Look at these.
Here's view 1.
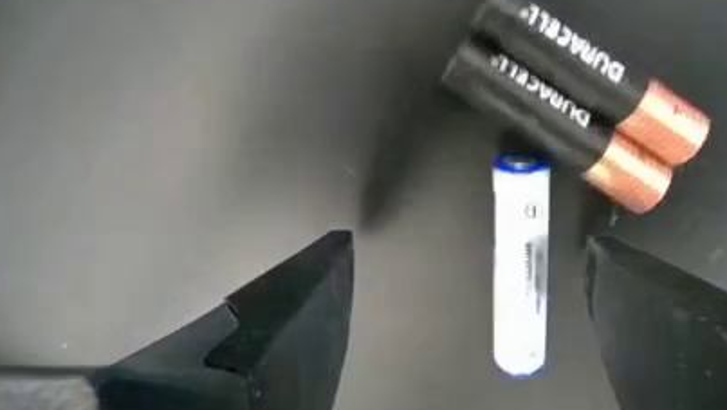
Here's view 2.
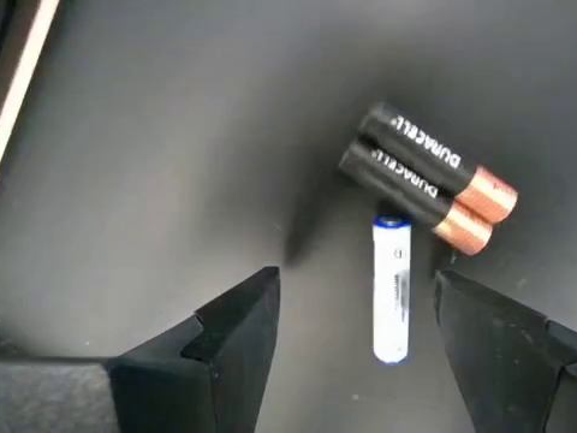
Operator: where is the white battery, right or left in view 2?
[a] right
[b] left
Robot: [a]
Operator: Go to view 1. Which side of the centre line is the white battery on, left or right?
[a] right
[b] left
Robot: [a]
